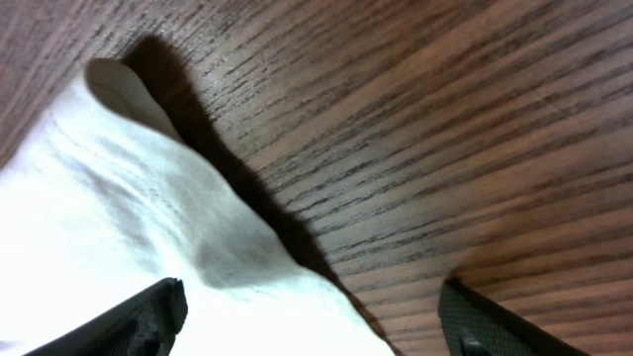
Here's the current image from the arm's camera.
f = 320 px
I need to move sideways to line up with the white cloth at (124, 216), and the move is 5.8 centimeters left.
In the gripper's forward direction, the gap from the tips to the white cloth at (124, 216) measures 1.1 centimeters.
